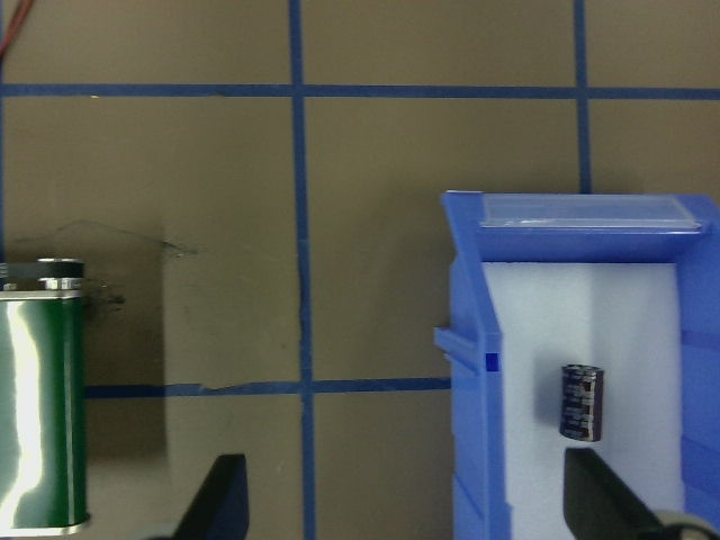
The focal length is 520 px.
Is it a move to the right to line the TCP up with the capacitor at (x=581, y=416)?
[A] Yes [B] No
[A]
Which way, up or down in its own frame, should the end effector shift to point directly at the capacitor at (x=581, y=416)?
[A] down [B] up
[A]
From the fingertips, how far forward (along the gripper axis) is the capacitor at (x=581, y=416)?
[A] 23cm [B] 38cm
[A]
